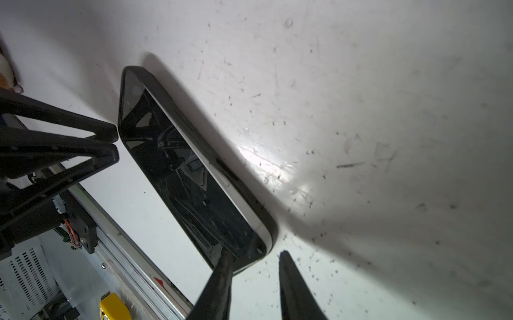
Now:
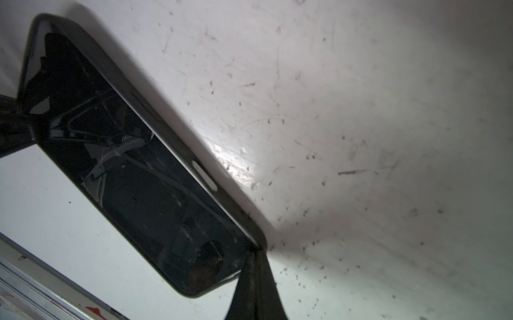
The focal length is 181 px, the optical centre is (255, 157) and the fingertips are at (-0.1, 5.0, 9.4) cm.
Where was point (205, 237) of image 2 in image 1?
[224, 226]
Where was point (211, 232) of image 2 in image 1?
[228, 222]
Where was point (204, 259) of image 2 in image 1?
[227, 246]
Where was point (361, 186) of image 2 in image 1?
[360, 178]
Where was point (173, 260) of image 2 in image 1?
[208, 243]
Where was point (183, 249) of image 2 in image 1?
[212, 234]
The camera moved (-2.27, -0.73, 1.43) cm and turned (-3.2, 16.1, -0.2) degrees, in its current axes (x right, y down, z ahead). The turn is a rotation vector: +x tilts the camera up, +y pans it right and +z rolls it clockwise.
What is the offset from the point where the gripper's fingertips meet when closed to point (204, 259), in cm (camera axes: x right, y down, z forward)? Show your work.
Match in image 1: (227, 246)
Lens distortion: small
Corrected for the turn = (227, 246) rotated by (3.2, -16.1, 0.2) degrees = (172, 241)
Disparity in x = 172 - 204 = -32 px
Pixels from centre = 172 - 255 = -83 px
Depth = (focal length * move right - pixels from centre * move ahead) / disparity = (181 * (-2.27) - (-83) * 1.43) / (-32) = (-410.87 - (-118.69)) / (-32) = -292.18 / (-32) = 9.1 cm
Right of the camera ≈ -2.6 cm
Down from the camera ≈ 4.9 cm
Offset = (right, down, depth) - fingertips = (-2.6, 4.9, 9.1) - (-0.1, 5.0, 9.4) = (-2.5, -0.1, -0.3) cm
If I closed now, would that point be between the fingertips? maybe
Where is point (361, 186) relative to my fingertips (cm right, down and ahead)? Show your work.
Match in image 1: (360, 178)
Lens distortion: small
Corrected for the turn = (360, 178) rotated by (3.2, -16.1, 0.2) degrees = (300, 166)
Disparity in x = 300 - 361 = -61 px
Pixels from centre = 300 - 255 = 45 px
Depth = (focal length * move right - pixels from centre * move ahead) / disparity = (181 * (-2.27) - 45 * 1.43) / (-61) = (-410.87 - 64.35) / (-61) = -475.22 / (-61) = 7.8 cm
Right of the camera = (x - centre x) * depth / focal length = (361 - 255) * 7.8 / 181 = 4.6 cm
Down from the camera = (y - centre y) * depth / focal length = (186 - 157) * 7.8 / 181 = 1.2 cm
Offset = (right, down, depth) - fingertips = (4.6, 1.2, 7.8) - (-0.1, 5.0, 9.4) = (4.7, -3.8, -1.6) cm
If I closed now, would that point be between the fingertips? no
